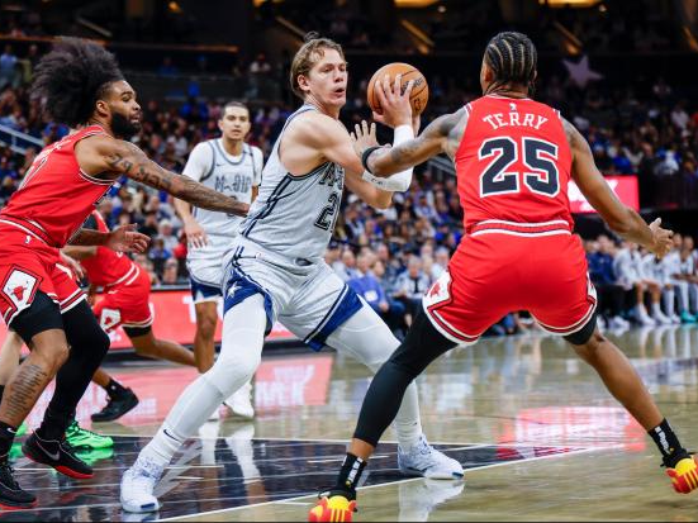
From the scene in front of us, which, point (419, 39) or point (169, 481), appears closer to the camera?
point (169, 481)

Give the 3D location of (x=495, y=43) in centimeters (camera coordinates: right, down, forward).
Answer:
(70, -103, 579)

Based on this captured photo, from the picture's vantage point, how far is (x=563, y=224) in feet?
18.3

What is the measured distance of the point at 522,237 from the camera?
5.45 meters

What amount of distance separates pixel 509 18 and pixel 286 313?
35124mm

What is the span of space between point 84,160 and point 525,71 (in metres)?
2.36

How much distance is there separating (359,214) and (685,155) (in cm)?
1144

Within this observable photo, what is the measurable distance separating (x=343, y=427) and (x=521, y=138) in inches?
149

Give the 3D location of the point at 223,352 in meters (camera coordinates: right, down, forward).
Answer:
(-0.62, 0.45, 6.01)

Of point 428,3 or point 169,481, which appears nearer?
point 169,481

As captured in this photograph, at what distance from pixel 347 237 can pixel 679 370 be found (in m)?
9.24

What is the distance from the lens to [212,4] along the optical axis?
34.2 meters

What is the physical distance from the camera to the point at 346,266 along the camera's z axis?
1861 cm

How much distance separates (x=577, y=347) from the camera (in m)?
5.87

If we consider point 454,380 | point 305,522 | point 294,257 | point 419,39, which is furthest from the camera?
point 419,39

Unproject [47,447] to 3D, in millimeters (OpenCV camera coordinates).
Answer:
(-1686, 1041, 6794)

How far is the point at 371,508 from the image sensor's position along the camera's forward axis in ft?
18.6

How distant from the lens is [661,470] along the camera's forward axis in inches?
257

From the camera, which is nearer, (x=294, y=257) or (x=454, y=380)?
(x=294, y=257)

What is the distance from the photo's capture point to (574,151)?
5.76 meters

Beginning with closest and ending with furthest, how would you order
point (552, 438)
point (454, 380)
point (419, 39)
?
1. point (552, 438)
2. point (454, 380)
3. point (419, 39)

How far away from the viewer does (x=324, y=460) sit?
23.8ft

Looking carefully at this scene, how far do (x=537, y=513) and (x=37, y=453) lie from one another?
296cm
